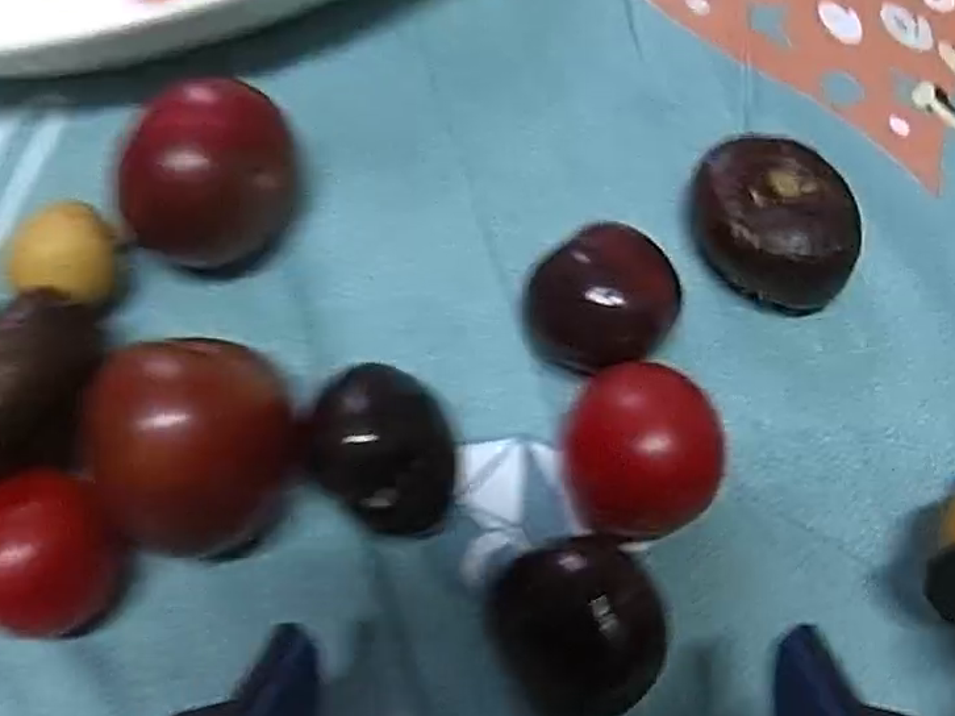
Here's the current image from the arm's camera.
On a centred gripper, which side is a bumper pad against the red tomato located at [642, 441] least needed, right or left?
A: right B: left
B
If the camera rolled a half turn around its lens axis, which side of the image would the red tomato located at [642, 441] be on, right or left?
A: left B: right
A
